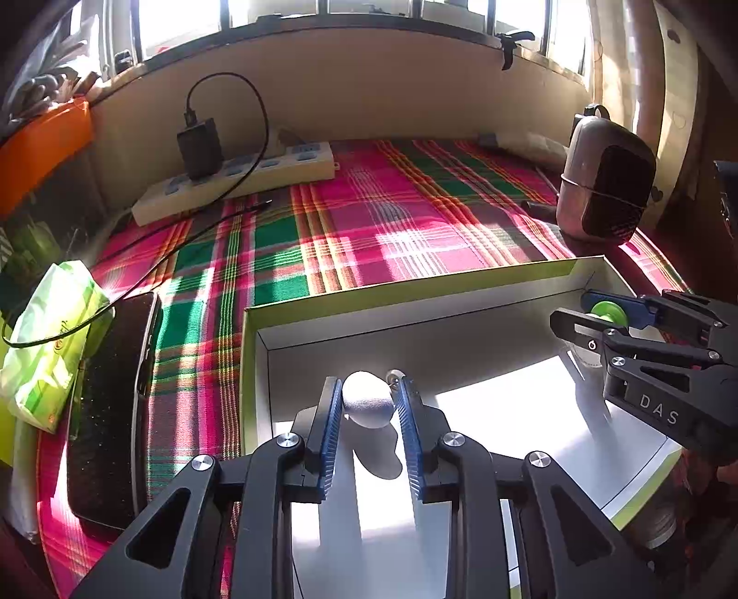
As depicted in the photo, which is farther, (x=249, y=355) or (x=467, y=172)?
(x=467, y=172)

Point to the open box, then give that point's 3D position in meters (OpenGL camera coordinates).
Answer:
(249, 369), at (-0.051, -0.024, -0.112)

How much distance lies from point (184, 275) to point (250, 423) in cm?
15.7

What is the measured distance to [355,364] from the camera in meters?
0.14

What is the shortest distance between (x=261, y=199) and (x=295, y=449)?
263mm

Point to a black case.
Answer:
(111, 406)

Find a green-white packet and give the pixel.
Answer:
(51, 350)

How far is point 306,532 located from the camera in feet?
0.30

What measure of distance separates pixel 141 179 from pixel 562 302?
1.821 feet

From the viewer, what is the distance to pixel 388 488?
0.10m

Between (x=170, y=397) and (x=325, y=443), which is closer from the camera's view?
(x=325, y=443)

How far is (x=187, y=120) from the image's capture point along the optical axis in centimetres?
21.9

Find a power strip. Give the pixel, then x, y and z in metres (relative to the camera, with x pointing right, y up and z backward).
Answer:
(289, 172), at (-0.085, 0.151, -0.270)

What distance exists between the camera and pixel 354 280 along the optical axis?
0.603ft

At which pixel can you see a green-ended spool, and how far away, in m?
(609, 312), 0.134 m

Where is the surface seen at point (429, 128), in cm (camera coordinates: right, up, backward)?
(10.1, 31.0, -39.6)

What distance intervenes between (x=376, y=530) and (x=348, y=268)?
156mm

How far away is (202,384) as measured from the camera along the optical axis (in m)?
0.14

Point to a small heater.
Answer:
(604, 184)

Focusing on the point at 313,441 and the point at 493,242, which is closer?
the point at 313,441

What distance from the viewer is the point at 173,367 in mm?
141

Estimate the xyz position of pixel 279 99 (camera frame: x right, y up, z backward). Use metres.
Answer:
(-0.127, 0.304, -0.306)

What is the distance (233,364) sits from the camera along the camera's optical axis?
0.473 feet
